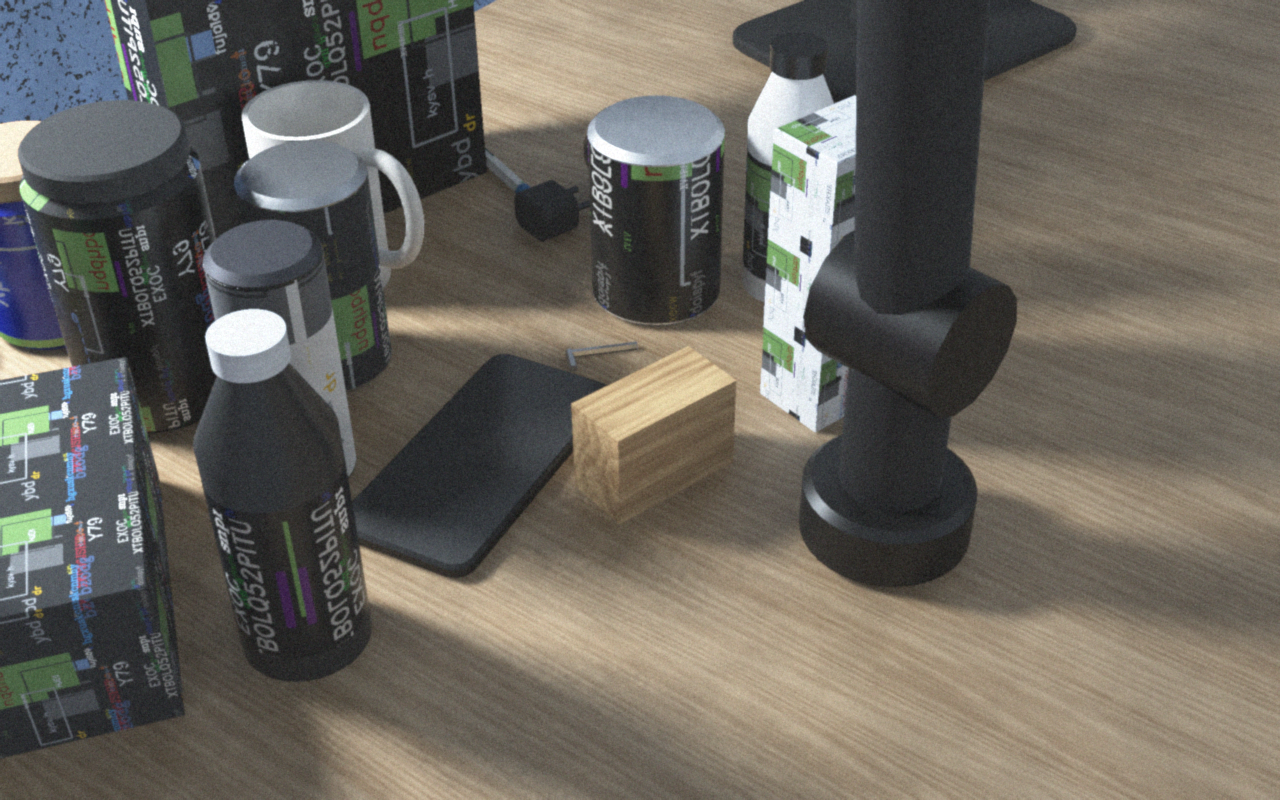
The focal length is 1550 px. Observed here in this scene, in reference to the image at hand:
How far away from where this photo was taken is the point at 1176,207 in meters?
0.972

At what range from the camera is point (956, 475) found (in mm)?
722

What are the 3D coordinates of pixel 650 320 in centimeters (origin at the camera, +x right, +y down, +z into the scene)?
(0.6, -4.4, 86.9)

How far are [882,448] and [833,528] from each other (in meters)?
0.046

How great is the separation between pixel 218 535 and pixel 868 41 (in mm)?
322

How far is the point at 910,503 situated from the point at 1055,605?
3.20 inches

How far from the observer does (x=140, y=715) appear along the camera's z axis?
65.0cm

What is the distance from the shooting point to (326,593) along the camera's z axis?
648 millimetres

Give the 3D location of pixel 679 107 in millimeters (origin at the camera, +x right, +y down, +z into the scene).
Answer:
(22, -160, 848)

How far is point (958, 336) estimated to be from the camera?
24.80 inches

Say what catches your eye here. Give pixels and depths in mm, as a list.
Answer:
- jar (126,247): 731 mm
- hex key (596,351): 854 mm

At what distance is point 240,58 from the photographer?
0.853 meters

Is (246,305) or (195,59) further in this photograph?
(195,59)

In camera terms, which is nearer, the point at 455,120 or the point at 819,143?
the point at 819,143

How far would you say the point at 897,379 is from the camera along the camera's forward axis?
64.4 centimetres

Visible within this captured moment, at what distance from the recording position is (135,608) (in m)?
0.614

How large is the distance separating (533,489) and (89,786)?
0.242m

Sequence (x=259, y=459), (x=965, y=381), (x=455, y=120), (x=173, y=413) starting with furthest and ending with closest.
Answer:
(x=455, y=120)
(x=173, y=413)
(x=965, y=381)
(x=259, y=459)
